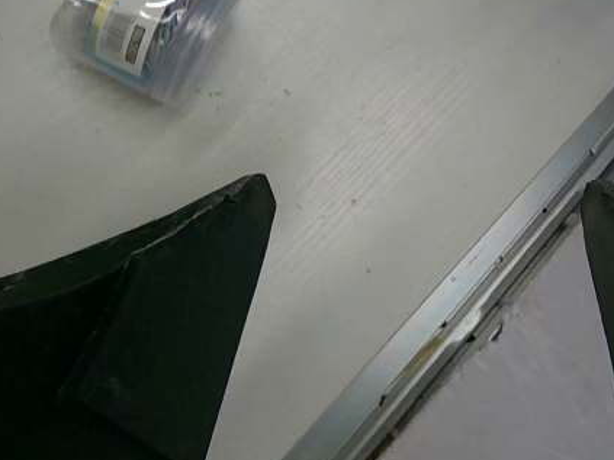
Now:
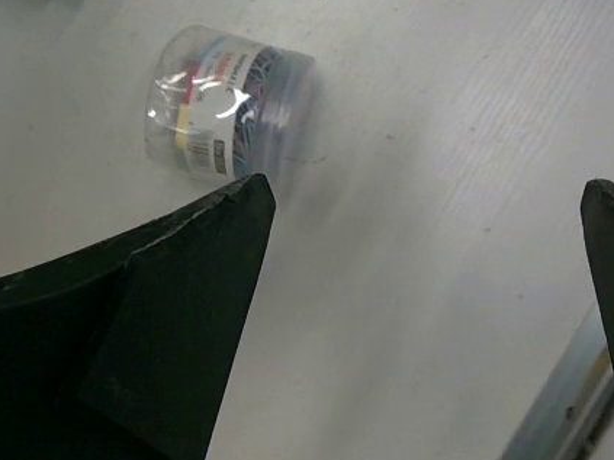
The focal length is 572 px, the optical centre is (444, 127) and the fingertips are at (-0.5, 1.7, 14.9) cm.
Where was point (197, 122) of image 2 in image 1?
[123, 4]
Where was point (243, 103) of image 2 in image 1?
[173, 3]
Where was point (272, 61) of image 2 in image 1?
out of view
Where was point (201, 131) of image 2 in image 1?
[125, 13]
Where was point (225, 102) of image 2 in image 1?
out of view
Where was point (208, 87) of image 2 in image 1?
out of view
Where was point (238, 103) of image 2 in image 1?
[170, 1]
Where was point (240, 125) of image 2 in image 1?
[164, 23]
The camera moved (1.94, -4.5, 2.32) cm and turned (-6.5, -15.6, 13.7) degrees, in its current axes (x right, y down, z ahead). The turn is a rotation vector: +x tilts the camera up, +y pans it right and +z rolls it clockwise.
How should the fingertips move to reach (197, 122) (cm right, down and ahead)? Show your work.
Match in image 1: (123, 4)
Lens distortion: small
Without the rotation = (123, 4) rotated by (6.5, 15.6, -13.7) degrees = (274, 8)
Disparity in y = 8 - 122 = -114 px
Pixels from centre = 8 - 127 = -119 px
Depth = (focal length * move down - pixels from centre * move ahead) / disparity = (572 * (-4.5) - (-119) * 2.32) / (-114) = (-2574 - (-276.08)) / (-114) = -2297.92 / (-114) = 20.2 cm
Right of the camera = (x - centre x) * depth / focal length = (197 - 444) * 20.2 / 572 = -8.7 cm
Down from the camera = (y - centre y) * depth / focal length = (122 - 127) * 20.2 / 572 = -0.2 cm
From the fingertips = (right, down, depth) - fingertips = (-8.7, -0.2, 20.2) - (-0.5, 1.7, 14.9) = (-8.2, -1.9, 5.3) cm
Would the fingertips close on that exact spot? no
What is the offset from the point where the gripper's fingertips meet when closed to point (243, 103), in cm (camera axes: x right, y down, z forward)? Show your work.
Match in image 1: (173, 3)
Lens distortion: small
Without the rotation = (173, 3) rotated by (6.5, 15.6, -13.7) degrees = (314, -6)
Disparity in y = -6 - 103 = -109 px
Pixels from centre = -6 - 127 = -133 px
Depth = (focal length * move down - pixels from centre * move ahead) / disparity = (572 * (-4.5) - (-133) * 2.32) / (-109) = (-2574 - (-308.56)) / (-109) = -2265.44 / (-109) = 20.8 cm
Right of the camera = (x - centre x) * depth / focal length = (243 - 444) * 20.8 / 572 = -7.3 cm
Down from the camera = (y - centre y) * depth / focal length = (103 - 127) * 20.8 / 572 = -0.9 cm
From the fingertips = (right, down, depth) - fingertips = (-7.3, -0.9, 20.8) - (-0.5, 1.7, 14.9) = (-6.8, -2.6, 5.9) cm
Would the fingertips close on that exact spot? no
